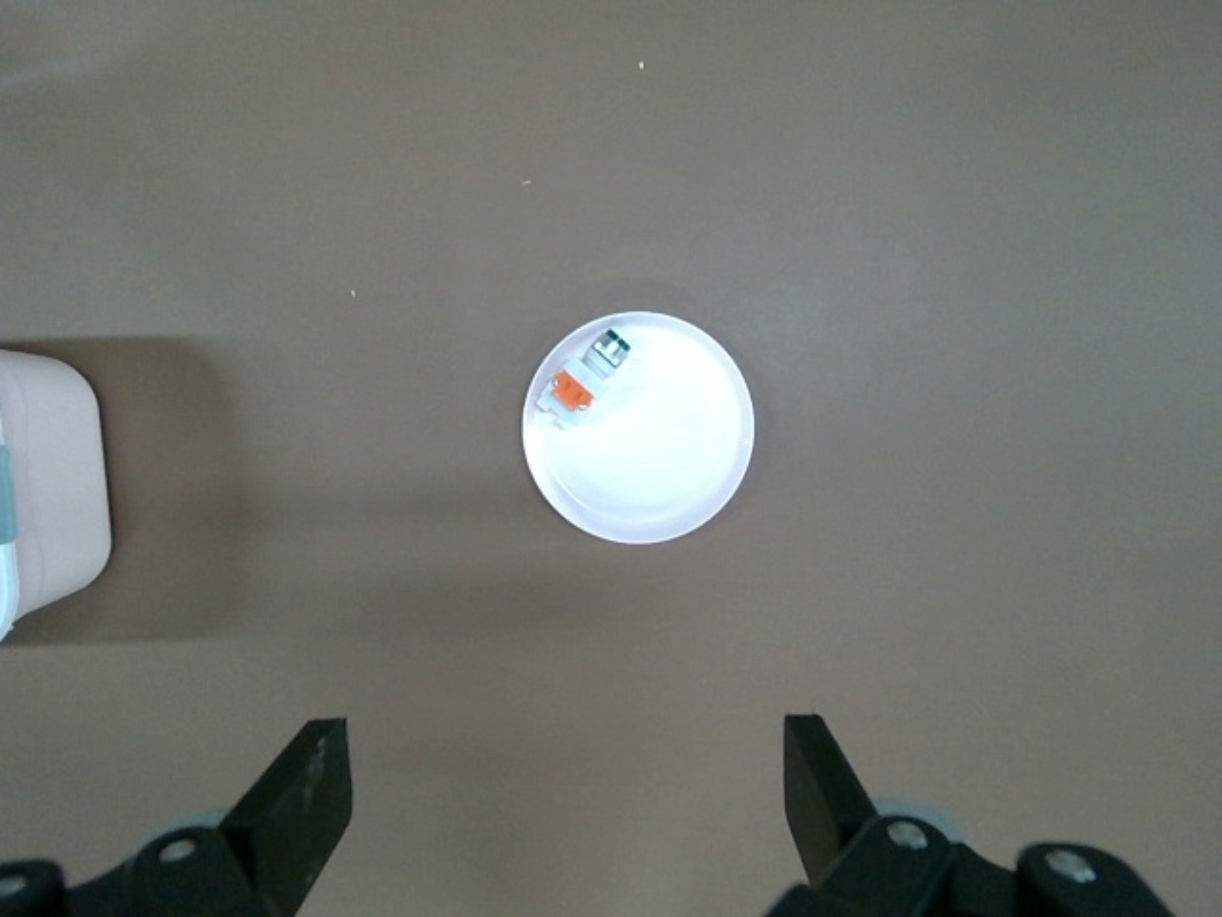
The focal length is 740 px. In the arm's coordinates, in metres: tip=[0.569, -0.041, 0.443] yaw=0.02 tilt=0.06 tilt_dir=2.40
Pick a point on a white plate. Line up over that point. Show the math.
White plate: pixel (652, 467)
Where the gripper would land: (622, 495)
Error right in the image: about 0.024 m
Error up in the image: about 0.023 m
Image right, in the arm's axes = (cos(yaw), sin(yaw)) = (cos(0.02), sin(0.02)) = (1.000, 0.020)
Image up, in the arm's axes = (-sin(yaw), cos(yaw)) = (-0.020, 1.000)
Move = error right * image right + error up * image up = 0.024 * (1.000, 0.020) + 0.023 * (-0.020, 1.000) = (0.024, 0.023) m
New position = tip + move = (0.569, -0.041) + (0.024, 0.023) = (0.593, -0.018) m
Distance to move = sqrt(0.024^2 + 0.023^2) = 0.033 m
Lined up before the move (within 0.02 m)? 0.033 >= 0.02, so no
